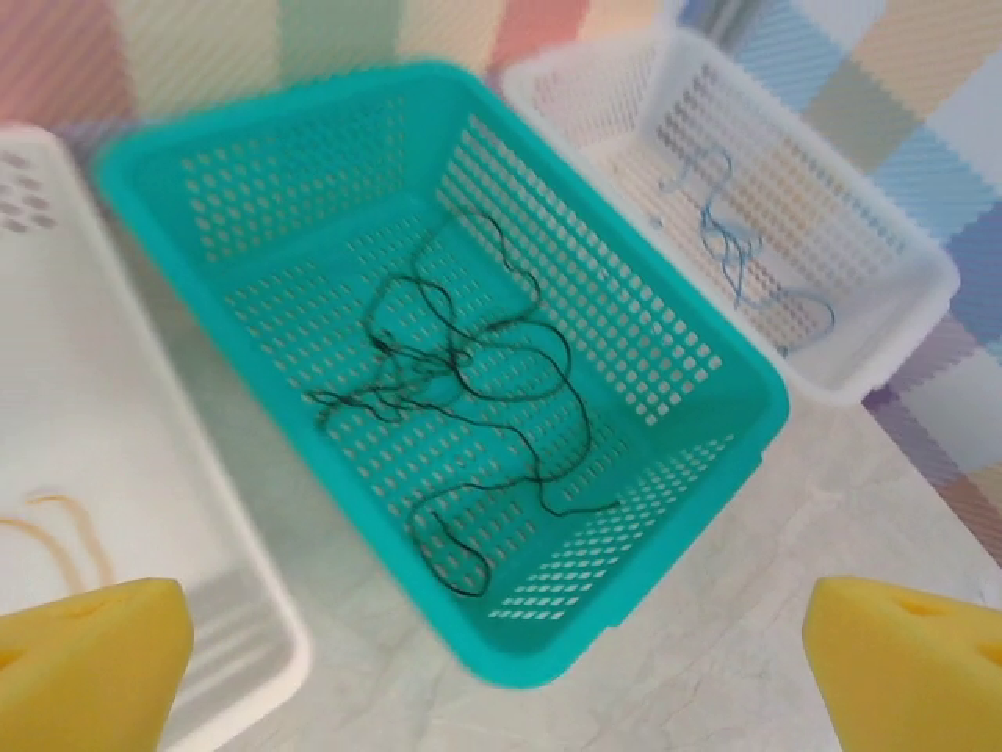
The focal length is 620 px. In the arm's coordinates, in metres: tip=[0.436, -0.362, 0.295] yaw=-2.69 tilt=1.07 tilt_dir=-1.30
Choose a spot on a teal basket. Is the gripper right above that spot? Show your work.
Teal basket: pixel (658, 337)
Spot straight below the gripper: (333, 731)
Error right in the picture ~ 0.179 m
Error up in the picture ~ 0.229 m
Picture right, in the arm's axes = (cos(yaw), sin(yaw)) = (cos(-2.69), sin(-2.69)) = (-0.900, -0.436)
Picture up, in the arm's axes = (-sin(yaw), cos(yaw)) = (0.436, -0.900)
Move = error right * picture right + error up * picture up = 0.179 * (-0.900, -0.436) + 0.229 * (0.436, -0.900) = (-0.061, -0.284) m
New position = tip + move = (0.436, -0.362) + (-0.061, -0.284) = (0.375, -0.646) m
Distance to move = sqrt((-0.061)**2 + (-0.284)**2) = 0.290 m
Lined up (within 0.02 m)? 0.290 >= 0.02, so no
